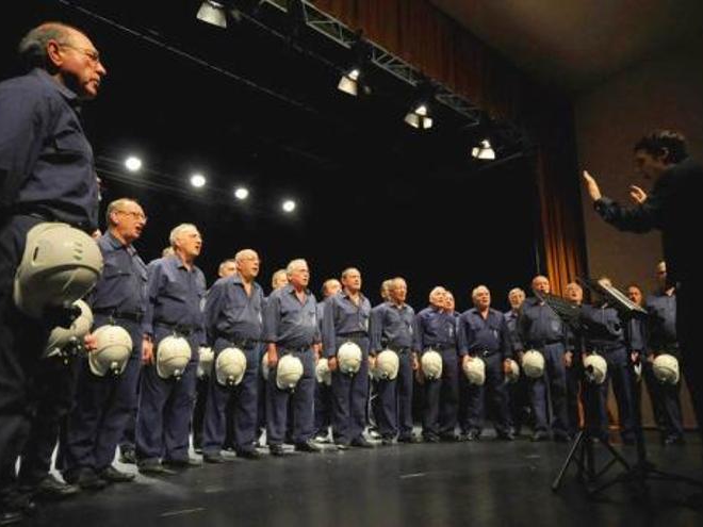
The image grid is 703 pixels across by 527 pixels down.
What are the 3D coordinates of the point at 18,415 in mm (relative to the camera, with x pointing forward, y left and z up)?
(1582, 997, -457)

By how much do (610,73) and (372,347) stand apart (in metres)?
6.37

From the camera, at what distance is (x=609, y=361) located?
20.1ft

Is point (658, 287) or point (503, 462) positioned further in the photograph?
point (658, 287)

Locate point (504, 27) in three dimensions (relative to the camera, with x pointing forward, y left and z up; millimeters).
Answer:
(7413, -2186, 3378)

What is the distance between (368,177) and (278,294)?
6.00 metres

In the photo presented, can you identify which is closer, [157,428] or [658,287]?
[157,428]

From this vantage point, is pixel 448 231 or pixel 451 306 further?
pixel 448 231

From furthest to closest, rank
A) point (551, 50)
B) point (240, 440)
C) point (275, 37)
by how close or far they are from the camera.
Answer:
point (551, 50) → point (275, 37) → point (240, 440)

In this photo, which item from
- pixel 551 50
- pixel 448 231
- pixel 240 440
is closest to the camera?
pixel 240 440

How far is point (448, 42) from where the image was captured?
23.3ft

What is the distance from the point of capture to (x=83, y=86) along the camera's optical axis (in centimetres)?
208

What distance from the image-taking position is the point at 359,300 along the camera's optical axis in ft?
20.1

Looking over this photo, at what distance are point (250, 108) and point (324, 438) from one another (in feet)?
16.5

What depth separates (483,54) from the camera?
7.73 m

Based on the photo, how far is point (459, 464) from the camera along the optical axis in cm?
425

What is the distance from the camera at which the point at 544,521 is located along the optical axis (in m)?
2.38

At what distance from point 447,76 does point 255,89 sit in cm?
279

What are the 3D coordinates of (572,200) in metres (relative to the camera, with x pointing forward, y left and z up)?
(8.85, -3.78, 1.07)

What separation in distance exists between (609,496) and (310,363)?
10.6 feet

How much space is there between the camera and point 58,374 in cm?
309

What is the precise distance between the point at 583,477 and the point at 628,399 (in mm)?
3254

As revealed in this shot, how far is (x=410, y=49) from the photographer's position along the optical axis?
6421 mm
